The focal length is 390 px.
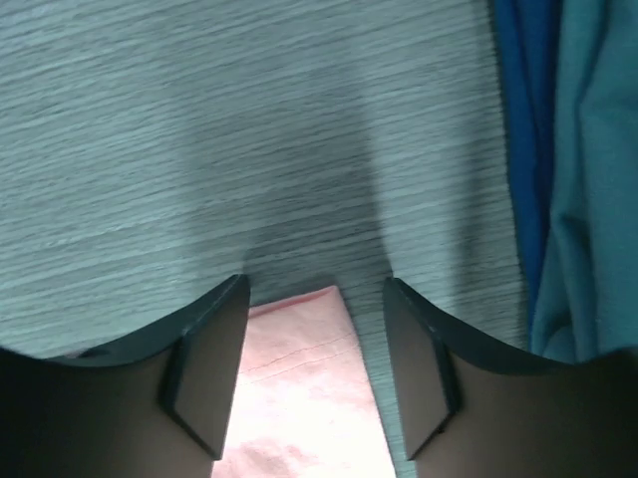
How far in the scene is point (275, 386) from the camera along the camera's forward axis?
163mm

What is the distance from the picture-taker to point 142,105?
139mm

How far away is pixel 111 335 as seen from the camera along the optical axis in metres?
0.161

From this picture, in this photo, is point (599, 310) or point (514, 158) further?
point (514, 158)

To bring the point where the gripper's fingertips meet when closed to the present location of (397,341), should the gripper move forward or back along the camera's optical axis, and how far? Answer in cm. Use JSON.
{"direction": "back", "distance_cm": 2.5}

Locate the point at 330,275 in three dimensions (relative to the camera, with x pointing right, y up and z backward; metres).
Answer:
(0.004, -0.014, -0.152)

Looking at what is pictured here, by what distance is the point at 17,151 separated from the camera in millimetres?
144

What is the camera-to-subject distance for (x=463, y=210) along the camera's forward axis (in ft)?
0.475

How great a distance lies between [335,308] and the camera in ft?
0.505

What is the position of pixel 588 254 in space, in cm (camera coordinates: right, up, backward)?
(7.7, -0.5, -11.1)

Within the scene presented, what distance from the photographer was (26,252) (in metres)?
0.153

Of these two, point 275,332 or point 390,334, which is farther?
point 275,332

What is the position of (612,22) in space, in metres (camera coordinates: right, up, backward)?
(0.068, 0.051, -0.090)

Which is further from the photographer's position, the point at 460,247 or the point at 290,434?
the point at 290,434

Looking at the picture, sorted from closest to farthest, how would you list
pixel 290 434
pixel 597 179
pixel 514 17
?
pixel 597 179, pixel 514 17, pixel 290 434

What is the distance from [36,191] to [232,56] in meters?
0.091

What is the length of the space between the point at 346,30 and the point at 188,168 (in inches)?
2.90

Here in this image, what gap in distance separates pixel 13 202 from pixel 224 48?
0.101 m

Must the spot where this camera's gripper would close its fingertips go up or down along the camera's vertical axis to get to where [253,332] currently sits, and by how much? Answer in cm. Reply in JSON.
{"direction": "down", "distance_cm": 2.0}

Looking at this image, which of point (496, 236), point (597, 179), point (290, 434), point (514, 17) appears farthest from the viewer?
point (290, 434)

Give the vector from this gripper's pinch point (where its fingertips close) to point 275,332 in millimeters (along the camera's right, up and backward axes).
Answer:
(-15, -20, -8)

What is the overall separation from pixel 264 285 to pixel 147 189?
0.057 m

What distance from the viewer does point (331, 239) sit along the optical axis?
0.487 ft

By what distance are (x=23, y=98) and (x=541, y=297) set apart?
19.8 cm

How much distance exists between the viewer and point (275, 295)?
6.09 inches

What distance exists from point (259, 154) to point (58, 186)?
7.8cm

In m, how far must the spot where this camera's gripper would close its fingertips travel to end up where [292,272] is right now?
0.010
